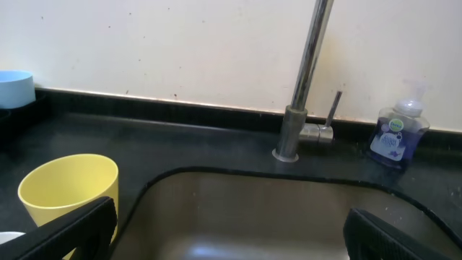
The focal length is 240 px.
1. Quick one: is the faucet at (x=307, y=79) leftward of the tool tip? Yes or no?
No
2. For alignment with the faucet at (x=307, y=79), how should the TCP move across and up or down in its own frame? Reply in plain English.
The sideways and vertical offset from the gripper's axis to the faucet at (x=307, y=79) is 118mm to the right and 32mm down.
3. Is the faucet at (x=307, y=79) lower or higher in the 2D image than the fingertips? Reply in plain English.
In the 2D image, the faucet at (x=307, y=79) appears higher than the fingertips.
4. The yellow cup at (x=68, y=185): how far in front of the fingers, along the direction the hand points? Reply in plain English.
The approach depth from the fingertips to the yellow cup at (x=68, y=185) is about 114mm.
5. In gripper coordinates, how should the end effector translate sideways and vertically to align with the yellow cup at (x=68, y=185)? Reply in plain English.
The alignment correction needed for the yellow cup at (x=68, y=185) in the gripper frame is 172mm to the left and 93mm down.
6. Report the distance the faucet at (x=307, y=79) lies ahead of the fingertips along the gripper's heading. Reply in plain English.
The forward offset of the faucet at (x=307, y=79) from the gripper's fingertips along the tool axis is 303mm.
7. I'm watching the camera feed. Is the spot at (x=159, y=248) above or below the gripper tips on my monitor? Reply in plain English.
The spot at (x=159, y=248) appears below the gripper tips in the picture.
